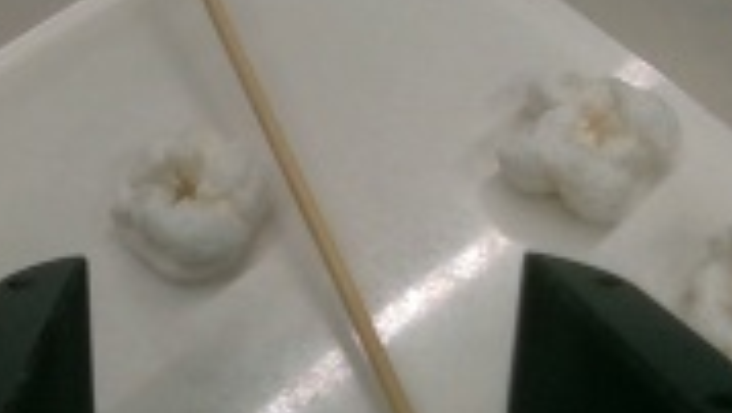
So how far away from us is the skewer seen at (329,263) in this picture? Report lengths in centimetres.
Roughly 13.8 cm
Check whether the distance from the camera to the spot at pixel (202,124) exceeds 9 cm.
Yep
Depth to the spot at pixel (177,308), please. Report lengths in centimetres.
Roughly 13.1 cm
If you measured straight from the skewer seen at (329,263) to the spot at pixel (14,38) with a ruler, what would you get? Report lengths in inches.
Roughly 2.7 in
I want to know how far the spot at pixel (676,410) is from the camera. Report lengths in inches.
Roughly 2.8 in
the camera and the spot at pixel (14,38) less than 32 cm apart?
Yep
